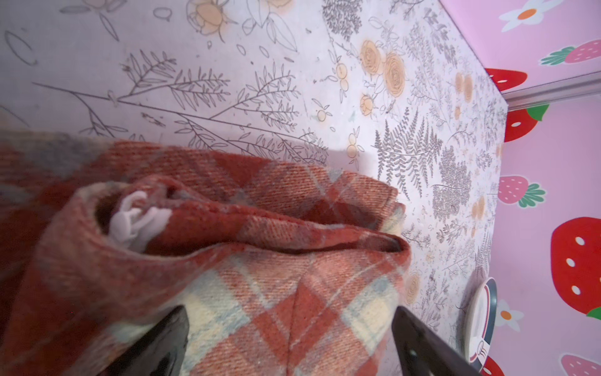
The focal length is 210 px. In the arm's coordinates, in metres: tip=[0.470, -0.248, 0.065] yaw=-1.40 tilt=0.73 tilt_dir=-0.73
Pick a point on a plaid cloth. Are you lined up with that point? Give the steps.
Plaid cloth: pixel (274, 257)
Where the gripper would land if lowered vertically: (266, 298)
Gap right in the picture ≈ 0.003 m
Gap up in the picture ≈ 0.021 m
Picture right, in the arm's axes = (cos(yaw), sin(yaw)) = (cos(-1.40), sin(-1.40)) = (0.170, -0.985)
Picture up, in the arm's axes = (-sin(yaw), cos(yaw)) = (0.985, 0.170)
Move = gap right × picture right + gap up × picture up = 0.003 × (0.170, -0.985) + 0.021 × (0.985, 0.170) = (0.021, 0.001) m
Goal = tip + move = (0.470, -0.248) + (0.021, 0.001) = (0.491, -0.247) m
Length of the move = √(0.021² + 0.001²) = 0.021 m
Lined up (within 0.02 m)? 0.021 ≥ 0.02, so no
